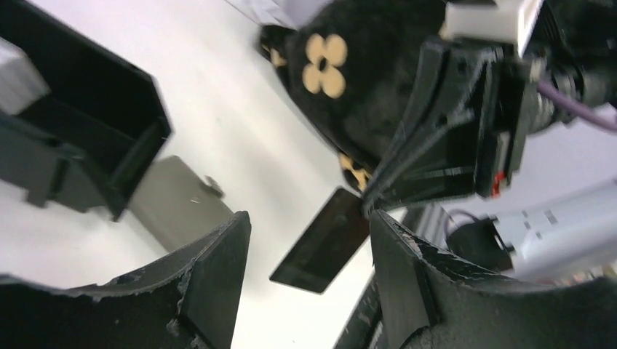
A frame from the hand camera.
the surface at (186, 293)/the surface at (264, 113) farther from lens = The surface at (264, 113).
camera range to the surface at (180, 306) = 3 in.
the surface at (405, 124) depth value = 9 in.
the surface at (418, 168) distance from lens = 8 in.
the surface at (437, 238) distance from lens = 27 in.
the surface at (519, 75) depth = 7 in.
